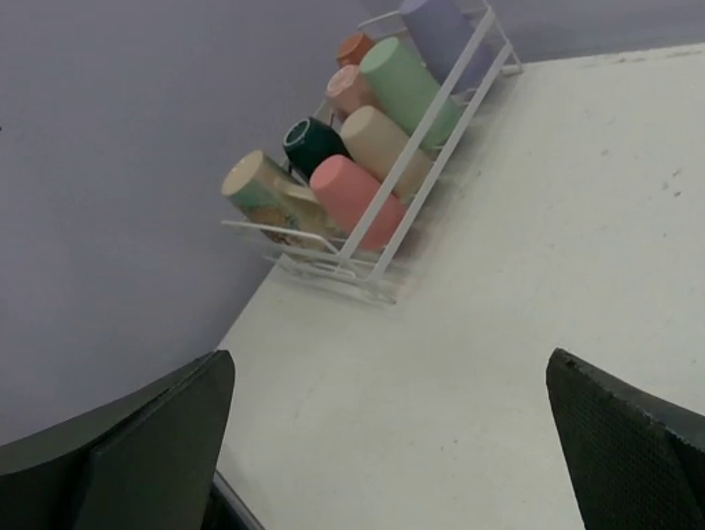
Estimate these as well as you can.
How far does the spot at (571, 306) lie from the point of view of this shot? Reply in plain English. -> The spot at (571, 306) lies at roughly 49.2 centimetres from the camera.
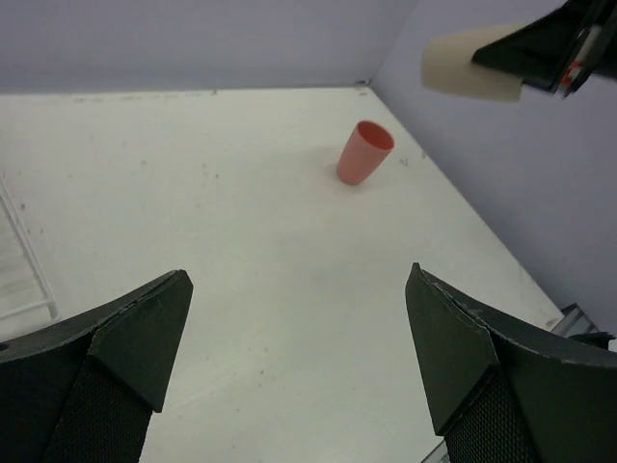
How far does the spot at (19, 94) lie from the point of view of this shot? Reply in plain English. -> The spot at (19, 94) lies at roughly 53.9 centimetres from the camera.
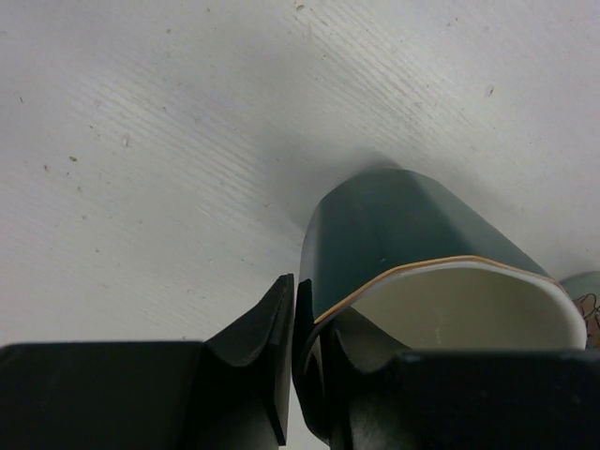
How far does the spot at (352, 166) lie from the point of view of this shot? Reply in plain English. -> The spot at (352, 166) lies at roughly 19.4 centimetres from the camera.
